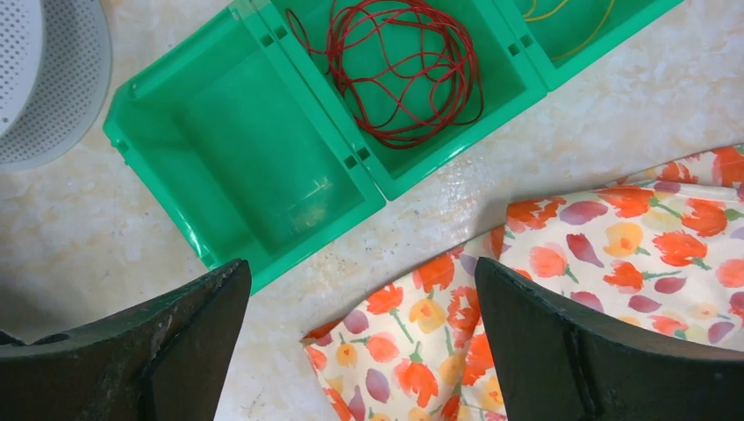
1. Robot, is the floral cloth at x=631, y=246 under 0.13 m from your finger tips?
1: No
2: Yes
1: No
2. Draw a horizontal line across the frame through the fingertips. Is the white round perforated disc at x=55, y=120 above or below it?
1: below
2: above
2: above
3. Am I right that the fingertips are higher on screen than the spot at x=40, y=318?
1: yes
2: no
1: yes
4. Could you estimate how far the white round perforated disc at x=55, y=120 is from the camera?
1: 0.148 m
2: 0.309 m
2: 0.309 m
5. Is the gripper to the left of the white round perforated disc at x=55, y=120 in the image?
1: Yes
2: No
2: No
